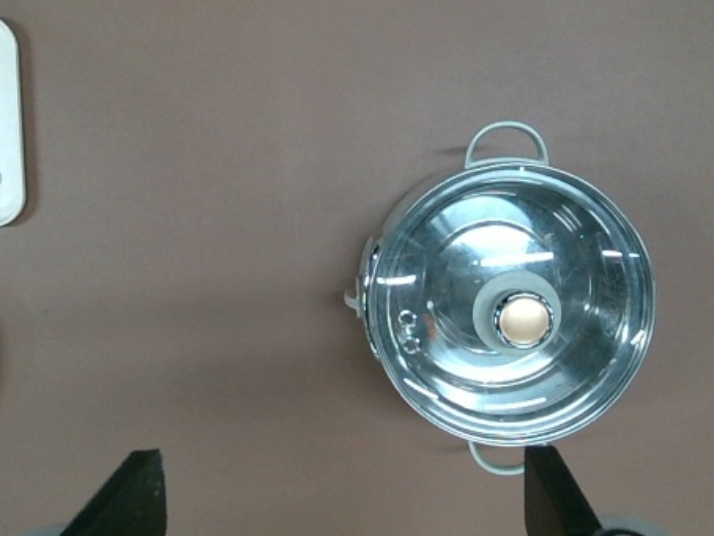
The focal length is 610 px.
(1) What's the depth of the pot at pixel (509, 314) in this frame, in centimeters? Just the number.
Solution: 47.1
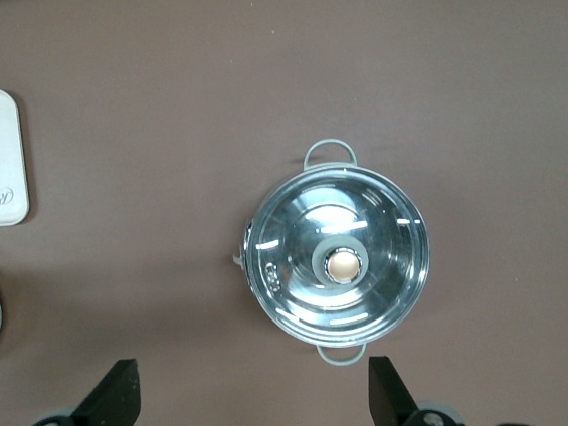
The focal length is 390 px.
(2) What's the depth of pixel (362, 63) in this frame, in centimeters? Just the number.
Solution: 62.7
